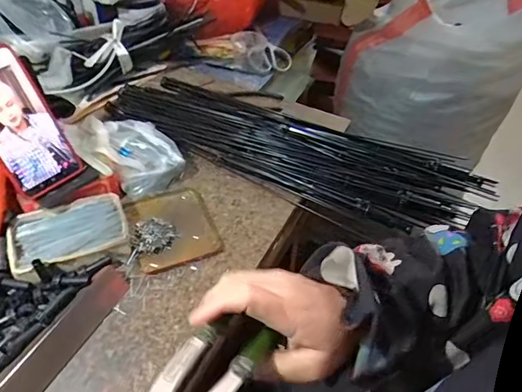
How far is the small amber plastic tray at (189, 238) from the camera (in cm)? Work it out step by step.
Opposite edges: (139, 264), (221, 239)
True size ≈ 10.9 cm
Size in pixels = √((221 − 139)² + (264 − 239)²) = 86 px
Focal length ≈ 450 px
Depth = focal length × true size ÷ size in pixels = 450 × 10.9 ÷ 86 = 57.0 cm
